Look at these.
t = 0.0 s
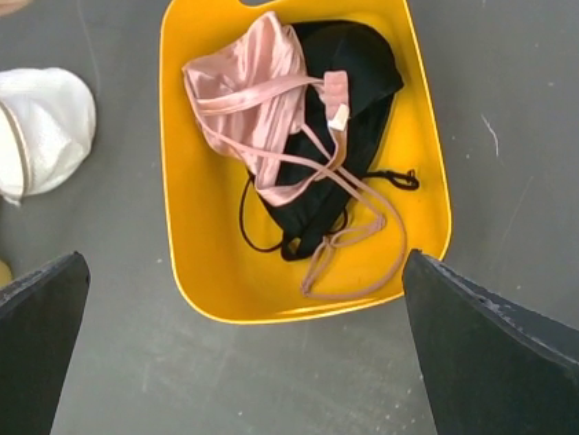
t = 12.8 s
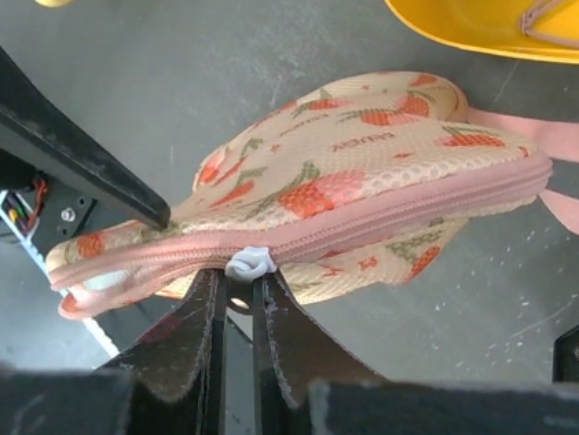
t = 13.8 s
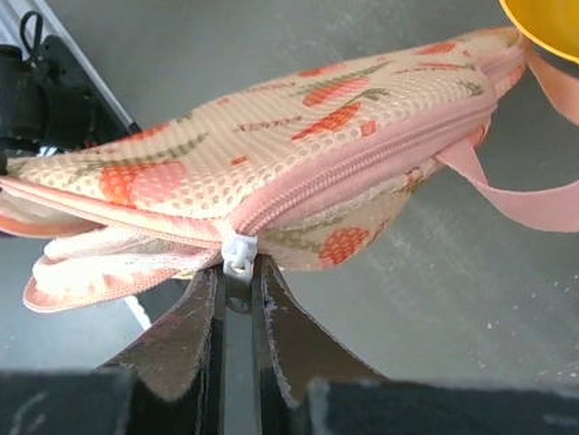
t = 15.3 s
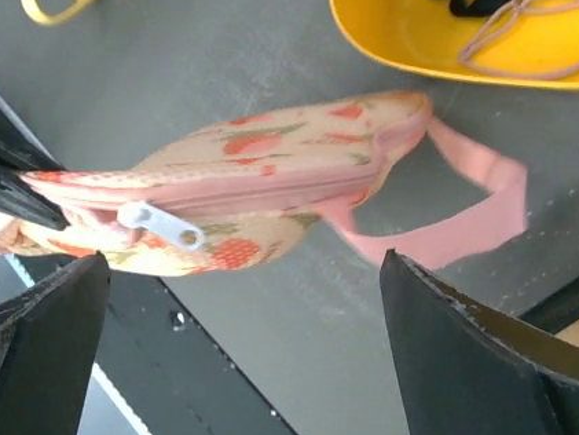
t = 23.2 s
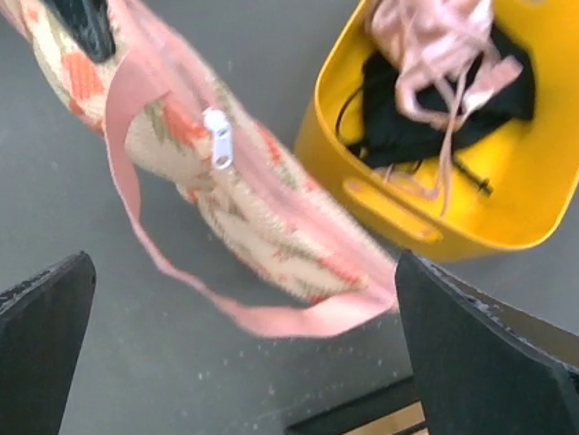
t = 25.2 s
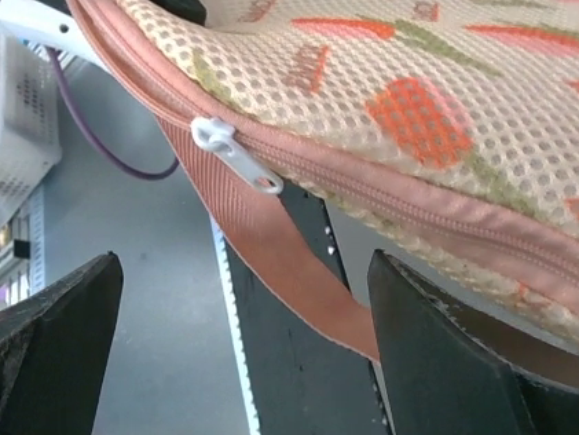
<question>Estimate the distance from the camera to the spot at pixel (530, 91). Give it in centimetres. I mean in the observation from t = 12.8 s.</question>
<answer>35.1cm</answer>
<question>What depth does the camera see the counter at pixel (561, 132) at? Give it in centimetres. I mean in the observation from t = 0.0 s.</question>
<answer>46.0cm</answer>
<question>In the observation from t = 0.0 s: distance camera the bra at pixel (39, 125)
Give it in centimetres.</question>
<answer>54.2cm</answer>
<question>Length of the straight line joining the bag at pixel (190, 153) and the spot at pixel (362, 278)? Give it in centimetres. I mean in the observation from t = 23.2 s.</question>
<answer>10.8cm</answer>
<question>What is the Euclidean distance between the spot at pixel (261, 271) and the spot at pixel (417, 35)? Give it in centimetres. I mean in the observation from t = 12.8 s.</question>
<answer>30.6cm</answer>
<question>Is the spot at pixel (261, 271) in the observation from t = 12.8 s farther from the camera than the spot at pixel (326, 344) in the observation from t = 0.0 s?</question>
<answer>no</answer>
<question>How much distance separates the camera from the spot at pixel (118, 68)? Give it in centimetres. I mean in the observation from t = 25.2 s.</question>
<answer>12.6cm</answer>
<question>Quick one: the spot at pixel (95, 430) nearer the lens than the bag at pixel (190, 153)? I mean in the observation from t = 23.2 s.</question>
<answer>no</answer>
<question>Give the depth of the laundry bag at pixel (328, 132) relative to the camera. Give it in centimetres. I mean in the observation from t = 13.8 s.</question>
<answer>15.3cm</answer>
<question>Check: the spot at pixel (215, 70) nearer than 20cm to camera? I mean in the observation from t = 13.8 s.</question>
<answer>no</answer>
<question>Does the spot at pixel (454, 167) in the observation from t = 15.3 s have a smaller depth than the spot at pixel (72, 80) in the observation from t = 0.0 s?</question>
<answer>yes</answer>
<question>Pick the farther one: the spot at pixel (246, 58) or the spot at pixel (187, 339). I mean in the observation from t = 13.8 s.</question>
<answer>the spot at pixel (246, 58)</answer>
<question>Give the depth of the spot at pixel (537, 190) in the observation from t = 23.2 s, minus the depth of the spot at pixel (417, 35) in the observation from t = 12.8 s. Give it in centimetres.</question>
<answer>7.9cm</answer>
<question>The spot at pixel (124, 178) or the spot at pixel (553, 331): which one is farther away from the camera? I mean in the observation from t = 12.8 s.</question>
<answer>the spot at pixel (553, 331)</answer>
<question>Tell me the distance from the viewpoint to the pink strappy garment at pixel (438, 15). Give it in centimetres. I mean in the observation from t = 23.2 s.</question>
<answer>46.9cm</answer>
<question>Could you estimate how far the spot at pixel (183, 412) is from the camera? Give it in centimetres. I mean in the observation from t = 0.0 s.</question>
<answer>50.4cm</answer>
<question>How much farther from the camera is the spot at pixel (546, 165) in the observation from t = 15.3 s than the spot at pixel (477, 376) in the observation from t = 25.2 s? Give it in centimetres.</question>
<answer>30.2cm</answer>
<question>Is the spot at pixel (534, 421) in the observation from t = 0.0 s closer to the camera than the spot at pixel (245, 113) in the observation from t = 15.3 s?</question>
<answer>yes</answer>
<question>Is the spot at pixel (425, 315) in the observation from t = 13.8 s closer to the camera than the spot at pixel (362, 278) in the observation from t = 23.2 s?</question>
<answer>no</answer>
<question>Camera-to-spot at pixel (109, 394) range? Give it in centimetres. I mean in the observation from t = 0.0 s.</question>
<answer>53.2cm</answer>
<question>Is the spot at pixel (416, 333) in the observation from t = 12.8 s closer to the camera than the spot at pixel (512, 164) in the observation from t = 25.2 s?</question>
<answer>no</answer>
